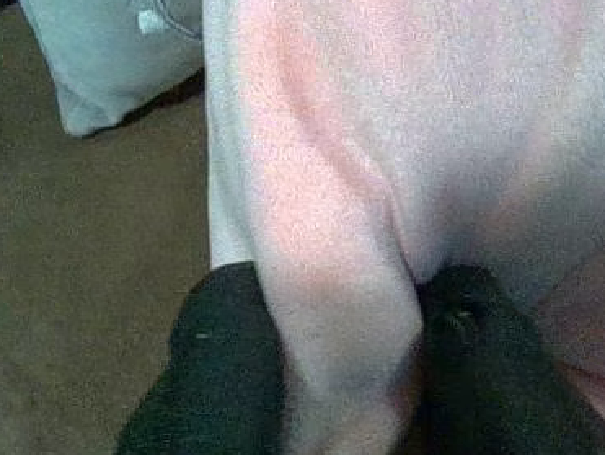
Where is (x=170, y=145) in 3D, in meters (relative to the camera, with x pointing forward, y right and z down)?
(0.347, -0.069, -0.042)

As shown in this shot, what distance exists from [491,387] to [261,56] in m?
0.045

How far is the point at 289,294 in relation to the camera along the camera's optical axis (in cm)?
7.3

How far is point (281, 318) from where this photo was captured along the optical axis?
2.88 inches

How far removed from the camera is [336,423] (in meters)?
0.075

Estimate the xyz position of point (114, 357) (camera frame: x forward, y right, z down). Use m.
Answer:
(0.323, -0.092, 0.064)

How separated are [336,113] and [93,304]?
27.9 cm

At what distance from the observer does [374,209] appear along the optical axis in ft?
0.246

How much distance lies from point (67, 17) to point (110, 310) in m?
0.139

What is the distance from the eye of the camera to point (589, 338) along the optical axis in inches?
3.67

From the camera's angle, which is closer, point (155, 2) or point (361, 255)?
point (361, 255)

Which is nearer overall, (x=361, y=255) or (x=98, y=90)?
(x=361, y=255)

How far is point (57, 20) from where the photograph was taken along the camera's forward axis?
30.7 centimetres

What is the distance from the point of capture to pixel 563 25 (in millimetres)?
73

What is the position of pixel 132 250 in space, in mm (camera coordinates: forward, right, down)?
(333, -85, 12)

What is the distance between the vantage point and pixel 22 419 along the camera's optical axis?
1.074 ft

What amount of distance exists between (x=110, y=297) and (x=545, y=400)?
29.0 centimetres

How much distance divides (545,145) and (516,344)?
24 mm

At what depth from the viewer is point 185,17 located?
31.0cm

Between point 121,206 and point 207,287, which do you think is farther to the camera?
point 121,206
